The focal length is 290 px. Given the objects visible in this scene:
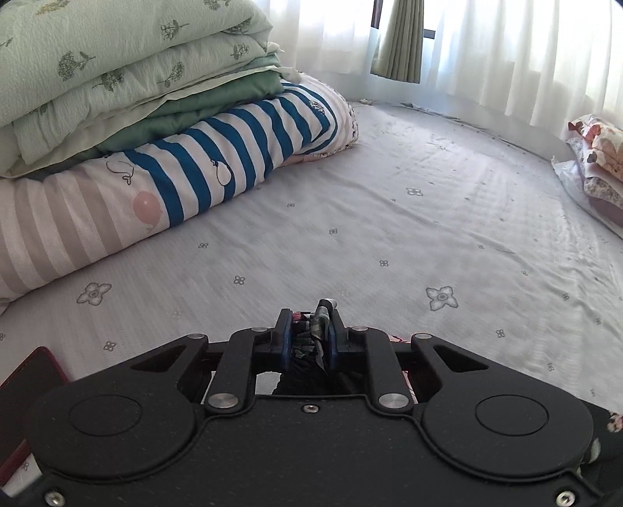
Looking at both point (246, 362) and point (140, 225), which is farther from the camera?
point (140, 225)

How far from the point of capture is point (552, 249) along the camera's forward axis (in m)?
0.404

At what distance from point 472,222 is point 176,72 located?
0.512 m

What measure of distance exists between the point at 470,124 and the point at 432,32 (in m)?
0.490

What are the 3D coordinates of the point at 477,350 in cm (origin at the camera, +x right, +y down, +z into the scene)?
(16.6, 10.5, 24.2)

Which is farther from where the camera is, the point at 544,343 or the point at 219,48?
the point at 219,48

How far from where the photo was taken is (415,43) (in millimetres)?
1024

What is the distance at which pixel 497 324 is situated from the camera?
10.55 inches

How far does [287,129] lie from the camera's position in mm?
462

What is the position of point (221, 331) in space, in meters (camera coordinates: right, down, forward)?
(-0.080, 0.077, 0.243)

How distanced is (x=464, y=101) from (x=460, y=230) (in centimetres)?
109.4

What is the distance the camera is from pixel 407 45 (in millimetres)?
1033

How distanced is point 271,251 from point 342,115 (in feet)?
1.247

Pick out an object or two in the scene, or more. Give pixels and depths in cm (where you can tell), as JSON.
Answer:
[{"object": "red phone", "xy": [23, 382]}, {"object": "striped blanket", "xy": [194, 160], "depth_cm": 35.5}, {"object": "bed sheet", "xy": [389, 218], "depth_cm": 41.9}, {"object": "pants", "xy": [320, 312]}]

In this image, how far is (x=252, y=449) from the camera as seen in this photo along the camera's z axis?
4.5 cm

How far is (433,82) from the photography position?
45.73 inches

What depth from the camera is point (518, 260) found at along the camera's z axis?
1.204ft

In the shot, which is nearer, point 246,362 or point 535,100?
point 246,362
